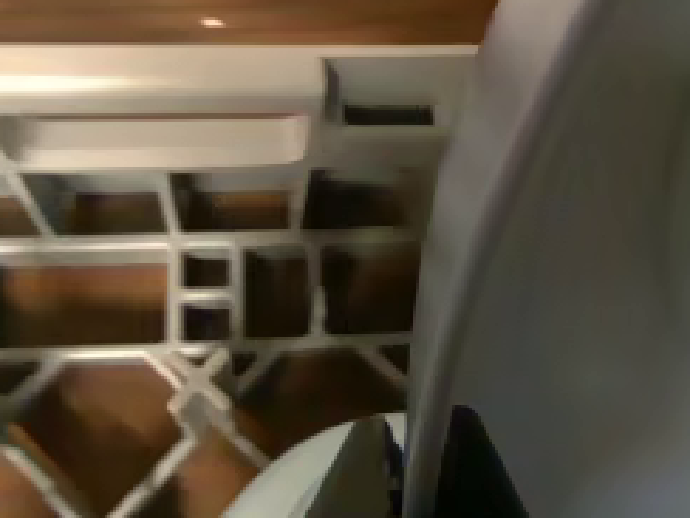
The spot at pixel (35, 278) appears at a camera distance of 24.4 cm.
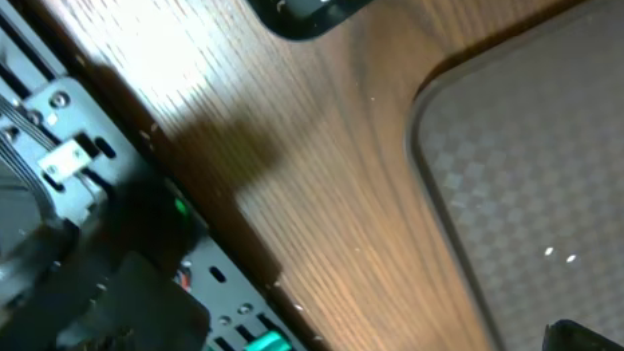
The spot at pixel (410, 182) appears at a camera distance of 31.9 cm.
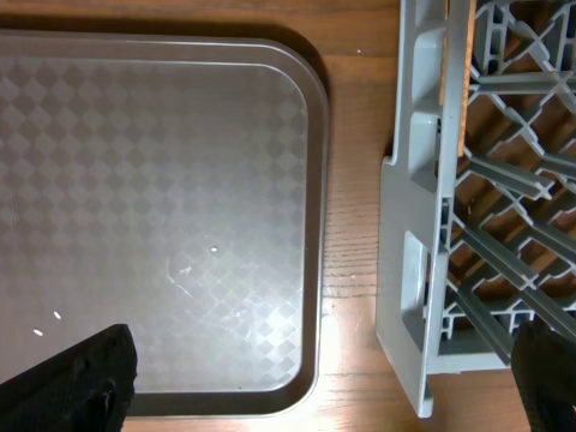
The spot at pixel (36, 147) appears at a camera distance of 28.4 cm.
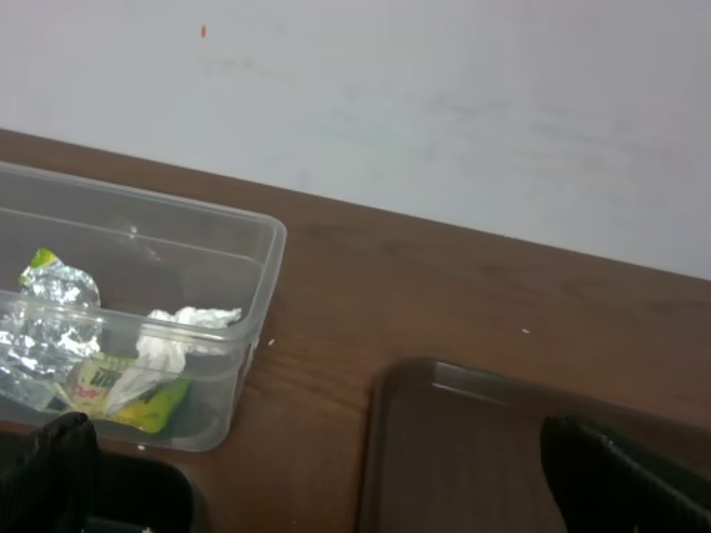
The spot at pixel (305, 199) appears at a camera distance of 61.0 cm.
